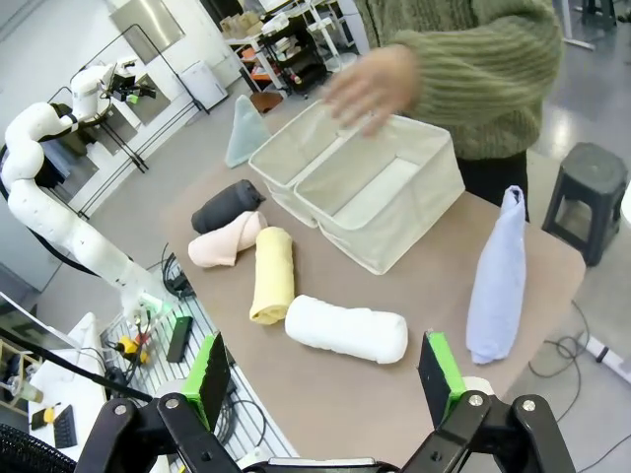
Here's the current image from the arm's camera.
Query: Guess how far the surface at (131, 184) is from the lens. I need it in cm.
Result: The depth of the surface at (131, 184) is 385.9 centimetres.
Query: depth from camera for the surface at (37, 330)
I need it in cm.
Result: Relative to the camera, the surface at (37, 330) sits at a depth of 83.5 centimetres.
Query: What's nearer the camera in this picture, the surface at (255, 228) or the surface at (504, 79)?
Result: Between the surface at (255, 228) and the surface at (504, 79), the one that comes first in depth is the surface at (504, 79).
